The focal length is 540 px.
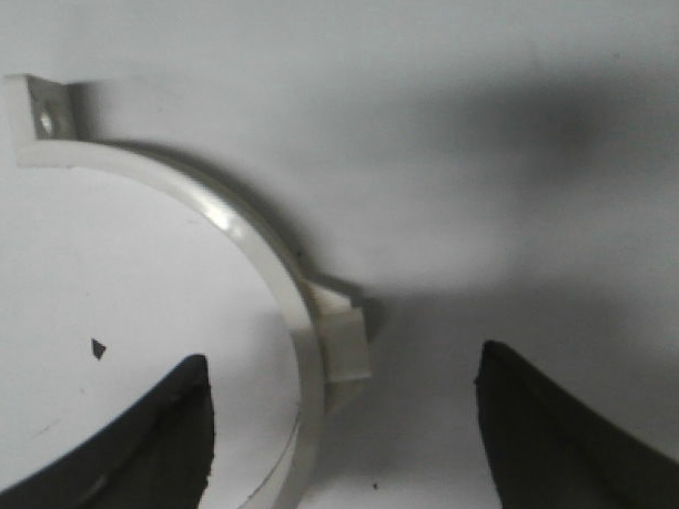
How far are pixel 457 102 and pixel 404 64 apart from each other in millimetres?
18

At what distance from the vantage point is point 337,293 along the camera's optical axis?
0.464ft

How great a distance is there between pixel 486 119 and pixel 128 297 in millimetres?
109

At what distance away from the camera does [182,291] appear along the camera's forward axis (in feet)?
0.50

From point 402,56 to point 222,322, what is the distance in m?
0.09

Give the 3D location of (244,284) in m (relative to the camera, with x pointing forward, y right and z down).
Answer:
(0.151, -0.026, 0.008)

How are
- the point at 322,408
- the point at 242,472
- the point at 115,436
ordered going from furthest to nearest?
the point at 242,472, the point at 322,408, the point at 115,436

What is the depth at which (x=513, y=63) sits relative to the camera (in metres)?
0.15

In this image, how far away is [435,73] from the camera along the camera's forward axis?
0.479 feet

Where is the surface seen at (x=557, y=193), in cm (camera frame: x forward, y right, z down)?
(15.0, 6.0, -1.7)

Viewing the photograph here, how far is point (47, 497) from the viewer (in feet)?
0.22

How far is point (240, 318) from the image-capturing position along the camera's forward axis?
152 mm

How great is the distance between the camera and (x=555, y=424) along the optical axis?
3.23 inches

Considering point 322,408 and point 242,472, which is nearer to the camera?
point 322,408

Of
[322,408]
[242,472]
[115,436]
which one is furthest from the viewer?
[242,472]

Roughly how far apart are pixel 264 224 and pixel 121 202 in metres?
0.04

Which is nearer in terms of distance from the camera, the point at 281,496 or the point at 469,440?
the point at 281,496

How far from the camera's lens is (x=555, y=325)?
0.506 feet

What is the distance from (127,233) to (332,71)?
71mm

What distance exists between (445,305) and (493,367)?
0.162 feet

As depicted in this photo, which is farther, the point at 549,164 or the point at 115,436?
the point at 549,164

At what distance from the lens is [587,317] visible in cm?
15.4

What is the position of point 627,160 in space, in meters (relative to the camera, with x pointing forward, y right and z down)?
(0.149, 0.078, -0.026)
